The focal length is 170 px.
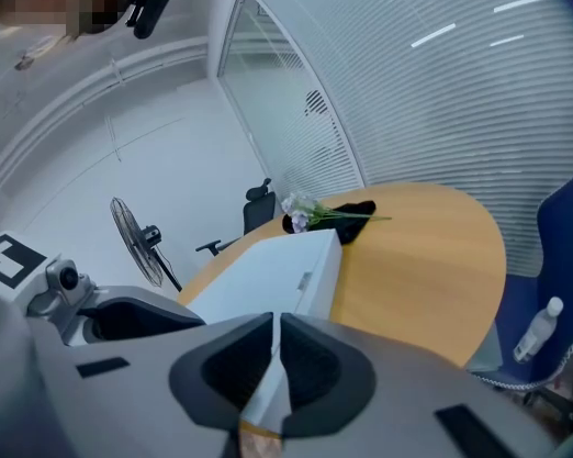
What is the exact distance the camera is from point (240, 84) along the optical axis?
4.128 feet

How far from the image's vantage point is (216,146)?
5.439ft

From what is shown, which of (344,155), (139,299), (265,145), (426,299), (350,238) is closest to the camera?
(139,299)

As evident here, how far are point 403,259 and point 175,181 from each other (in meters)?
1.98

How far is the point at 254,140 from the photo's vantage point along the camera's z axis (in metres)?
1.67

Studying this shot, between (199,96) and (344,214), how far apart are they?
7.486ft

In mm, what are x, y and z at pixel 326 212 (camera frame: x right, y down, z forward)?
(121, -50, 488)

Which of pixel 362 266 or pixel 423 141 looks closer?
pixel 362 266

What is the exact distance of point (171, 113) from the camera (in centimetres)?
144.8

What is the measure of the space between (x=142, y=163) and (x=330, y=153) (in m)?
1.91

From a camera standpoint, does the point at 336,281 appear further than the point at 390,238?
No

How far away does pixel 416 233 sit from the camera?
28.6 cm

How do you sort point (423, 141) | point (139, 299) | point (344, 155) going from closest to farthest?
point (139, 299) < point (423, 141) < point (344, 155)

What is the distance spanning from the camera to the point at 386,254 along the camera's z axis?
0.908 feet

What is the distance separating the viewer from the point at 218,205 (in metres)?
1.72

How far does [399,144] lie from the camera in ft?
1.92

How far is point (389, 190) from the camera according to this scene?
60.1 cm

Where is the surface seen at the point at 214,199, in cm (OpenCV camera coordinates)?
(-78.5, -32.6, 169.4)

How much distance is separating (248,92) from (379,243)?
5.505ft

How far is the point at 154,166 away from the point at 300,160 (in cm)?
156.1

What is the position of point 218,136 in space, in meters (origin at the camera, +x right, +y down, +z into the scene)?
(-0.765, -1.059, 1.657)

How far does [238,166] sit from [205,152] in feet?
1.34

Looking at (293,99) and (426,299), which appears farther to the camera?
(293,99)
